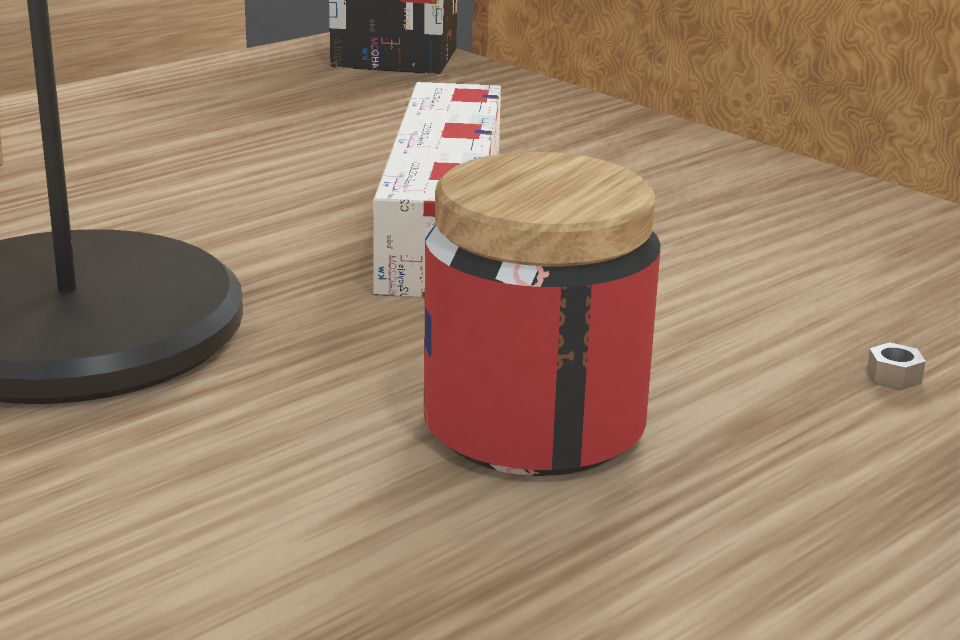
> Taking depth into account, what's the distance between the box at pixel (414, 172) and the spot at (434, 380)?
approximately 168 mm
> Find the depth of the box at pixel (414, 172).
approximately 675 mm
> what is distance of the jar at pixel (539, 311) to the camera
approximately 495 mm
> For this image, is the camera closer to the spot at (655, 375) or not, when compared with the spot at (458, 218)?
no
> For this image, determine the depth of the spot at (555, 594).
approximately 465 mm
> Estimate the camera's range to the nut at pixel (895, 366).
approximately 591 mm
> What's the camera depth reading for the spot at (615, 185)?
approximately 521 mm
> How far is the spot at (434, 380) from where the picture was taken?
approximately 531 mm
